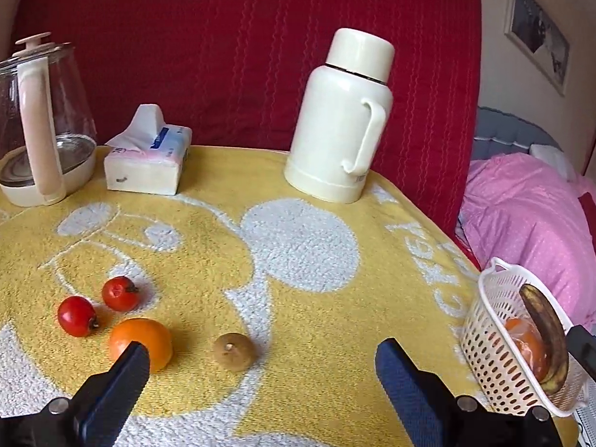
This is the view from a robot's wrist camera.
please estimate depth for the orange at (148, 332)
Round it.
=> 7 in
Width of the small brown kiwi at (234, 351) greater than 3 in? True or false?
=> false
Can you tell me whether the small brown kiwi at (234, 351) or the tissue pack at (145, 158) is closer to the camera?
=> the small brown kiwi
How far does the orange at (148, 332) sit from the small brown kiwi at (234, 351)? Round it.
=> 2 in
